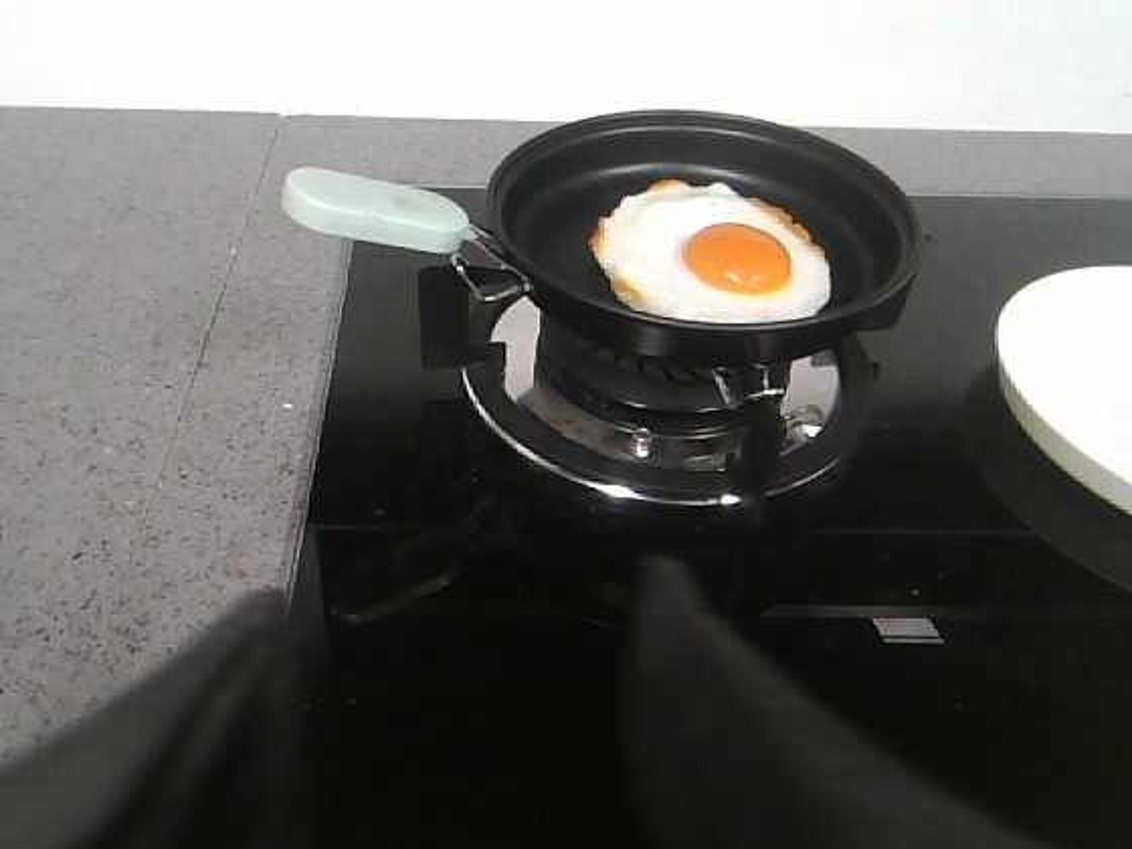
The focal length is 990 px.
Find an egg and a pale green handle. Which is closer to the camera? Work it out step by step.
Egg: at (684, 251), depth ≈ 38.2 cm
Pale green handle: at (334, 203), depth ≈ 32.8 cm
Compare the depths: 32.8 < 38.2
Answer: pale green handle
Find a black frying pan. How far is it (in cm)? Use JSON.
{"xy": [573, 172], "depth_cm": 44.0}
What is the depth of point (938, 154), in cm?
63.2
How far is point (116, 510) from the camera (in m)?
0.38
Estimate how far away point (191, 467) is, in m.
0.40
